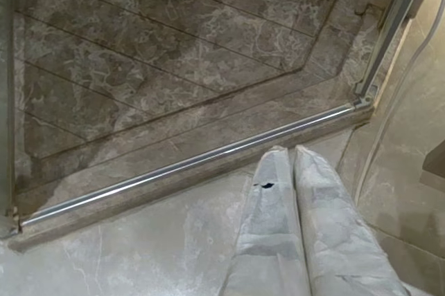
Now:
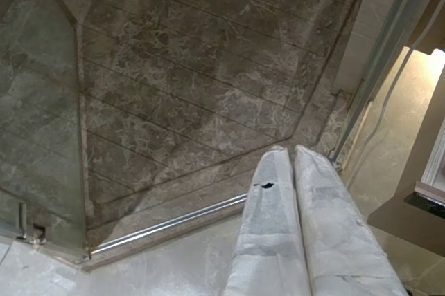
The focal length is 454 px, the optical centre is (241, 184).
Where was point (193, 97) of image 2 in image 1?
[169, 17]
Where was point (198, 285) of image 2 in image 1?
[174, 270]
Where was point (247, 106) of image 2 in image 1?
[241, 29]
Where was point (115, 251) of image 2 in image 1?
[56, 221]
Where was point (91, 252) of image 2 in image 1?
[22, 223]
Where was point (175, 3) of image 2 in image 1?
out of view
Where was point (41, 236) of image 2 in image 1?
out of view
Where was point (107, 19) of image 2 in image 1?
out of view
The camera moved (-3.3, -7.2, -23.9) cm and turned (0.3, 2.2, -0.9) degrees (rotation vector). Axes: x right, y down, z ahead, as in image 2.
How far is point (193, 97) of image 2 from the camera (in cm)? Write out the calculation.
In image 1: (169, 17)
Lens distortion: small
Without the rotation = (169, 17) rotated by (-0.3, -2.2, 0.9) degrees = (154, 17)
Disparity in y = 17 - 97 = -80 px
Pixels from centre = 17 - 184 = -167 px
Depth = (focal length × move down - pixels from centre × move ahead) / disparity = (454 × (-7.2) - (-167) × (-23.9)) / (-80) = (-3268.8 - 3991.3) / (-80) = -7260.1 / (-80) = 90.8 cm
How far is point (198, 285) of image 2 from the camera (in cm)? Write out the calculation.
In image 1: (174, 270)
Lens distortion: small
Without the rotation = (174, 270) rotated by (-0.3, -2.2, 0.9) degrees = (155, 272)
Disparity in x = 155 - 198 = -43 px
Pixels from centre = 155 - 241 = -86 px
Depth = (focal length × move right - pixels from centre × move ahead) / disparity = (454 × (-3.3) - (-86) × (-23.9)) / (-43) = (-1498.2 - 2055.4) / (-43) = -3553.6 / (-43) = 82.6 cm
